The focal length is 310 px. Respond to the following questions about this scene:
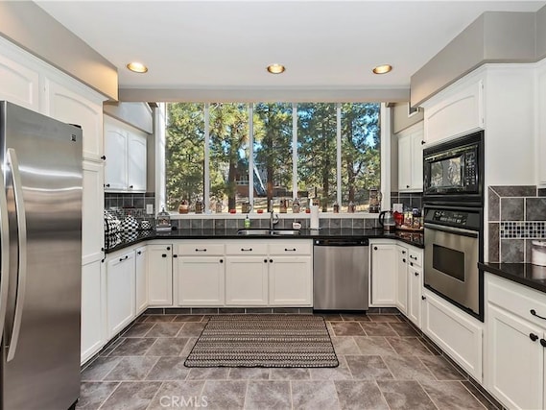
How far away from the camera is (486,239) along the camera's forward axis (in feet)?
6.47

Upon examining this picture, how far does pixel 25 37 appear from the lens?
180cm

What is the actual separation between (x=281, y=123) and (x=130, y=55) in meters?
2.17

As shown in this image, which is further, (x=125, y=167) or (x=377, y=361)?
(x=125, y=167)

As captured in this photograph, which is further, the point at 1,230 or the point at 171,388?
the point at 171,388

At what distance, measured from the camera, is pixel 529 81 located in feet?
6.34

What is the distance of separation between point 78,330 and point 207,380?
925mm

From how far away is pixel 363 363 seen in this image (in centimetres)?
243

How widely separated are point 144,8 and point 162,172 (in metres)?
2.60

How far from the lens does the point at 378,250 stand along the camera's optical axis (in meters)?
3.43

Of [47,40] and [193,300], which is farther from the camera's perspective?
[193,300]

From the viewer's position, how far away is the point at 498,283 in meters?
1.83

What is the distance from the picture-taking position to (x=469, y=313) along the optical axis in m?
2.07

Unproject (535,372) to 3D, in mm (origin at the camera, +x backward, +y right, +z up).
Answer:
(-1546, 1355, -860)

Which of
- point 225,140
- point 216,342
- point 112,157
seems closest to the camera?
point 216,342

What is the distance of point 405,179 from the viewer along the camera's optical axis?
384cm

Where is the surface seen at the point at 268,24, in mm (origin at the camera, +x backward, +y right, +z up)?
(-2067, -29, 1202)

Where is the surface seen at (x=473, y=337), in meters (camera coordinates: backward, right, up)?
(-2.04, 1.35, -0.89)

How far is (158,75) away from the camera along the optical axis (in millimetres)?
2936

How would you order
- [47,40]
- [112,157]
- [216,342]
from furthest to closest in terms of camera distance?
[112,157] > [216,342] > [47,40]

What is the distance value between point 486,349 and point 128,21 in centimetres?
312

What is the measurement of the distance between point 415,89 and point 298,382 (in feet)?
8.72

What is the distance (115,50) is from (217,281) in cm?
237
